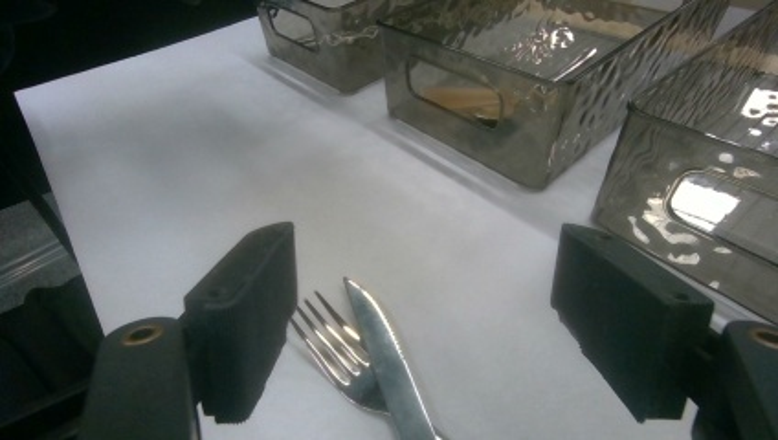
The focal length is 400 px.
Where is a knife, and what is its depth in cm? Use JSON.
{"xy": [378, 338], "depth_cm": 19.2}
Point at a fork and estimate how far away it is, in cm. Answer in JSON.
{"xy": [342, 358], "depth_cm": 18.9}
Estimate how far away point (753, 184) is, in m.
0.158
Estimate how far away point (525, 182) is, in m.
0.258
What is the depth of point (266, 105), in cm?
36.8
